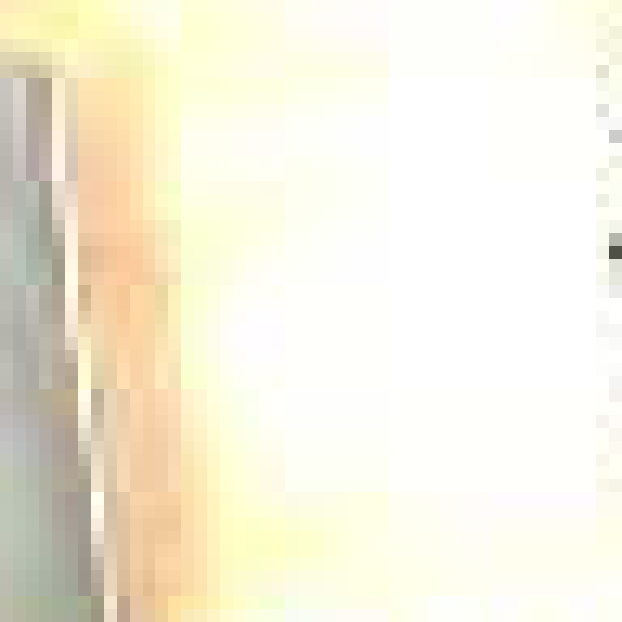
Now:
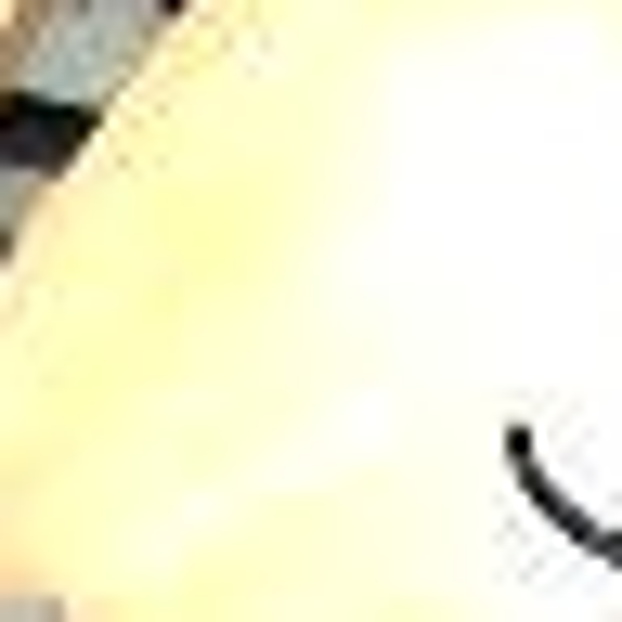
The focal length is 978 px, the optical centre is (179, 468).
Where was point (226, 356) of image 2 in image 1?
out of view
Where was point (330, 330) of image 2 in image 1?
out of view
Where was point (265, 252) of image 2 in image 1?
out of view
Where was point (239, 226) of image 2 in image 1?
out of view
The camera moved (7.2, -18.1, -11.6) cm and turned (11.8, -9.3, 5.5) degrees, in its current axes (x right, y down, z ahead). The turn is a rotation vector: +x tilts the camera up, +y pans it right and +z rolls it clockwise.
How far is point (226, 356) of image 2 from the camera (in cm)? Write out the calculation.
Same point in image 1: out of view, so can't triangulate
Depth ≈ 48.2 cm
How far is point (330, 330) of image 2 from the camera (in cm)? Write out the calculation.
Same point in image 1: out of view, so can't triangulate
Depth ≈ 41.8 cm
